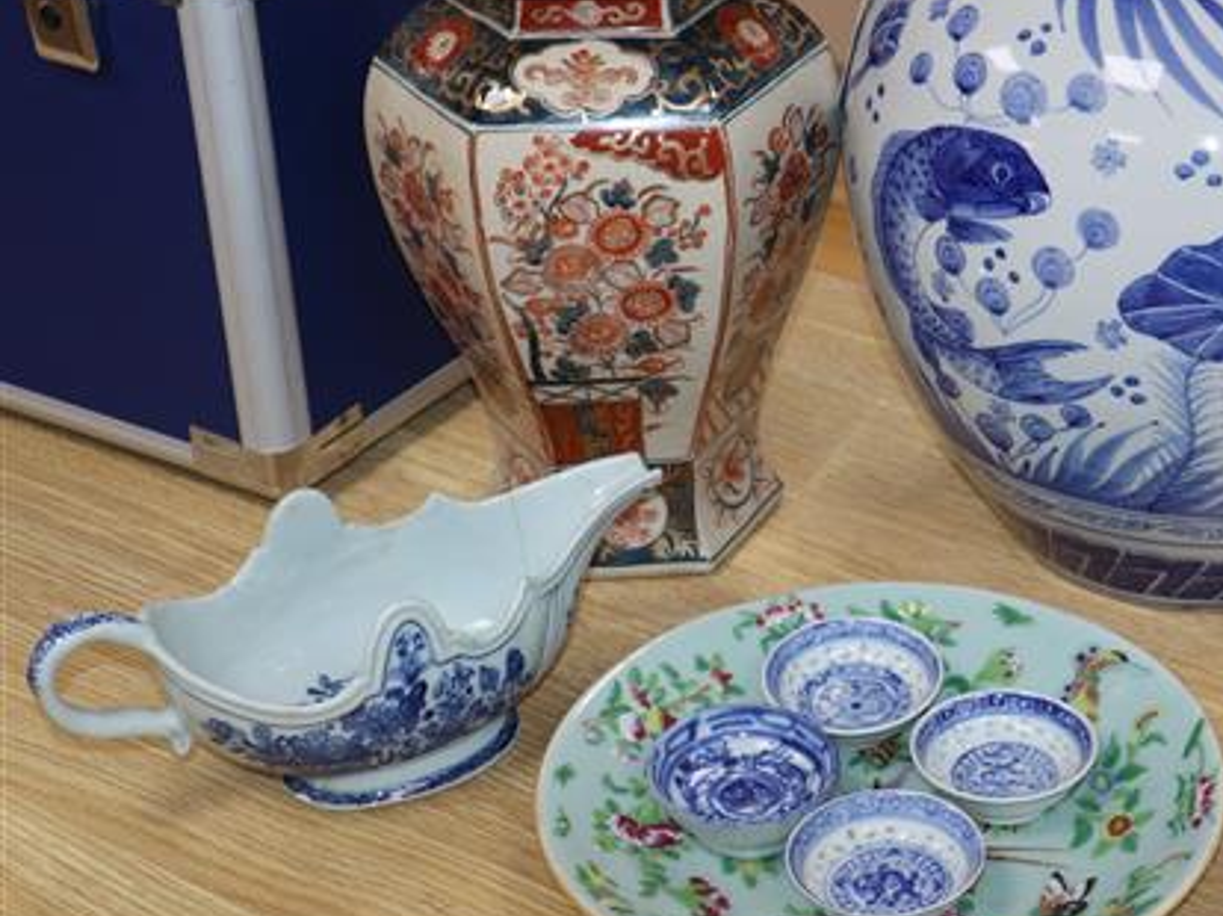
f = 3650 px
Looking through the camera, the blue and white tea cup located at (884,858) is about 139 cm away.
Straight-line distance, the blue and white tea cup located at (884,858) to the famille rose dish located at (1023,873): 5 cm.
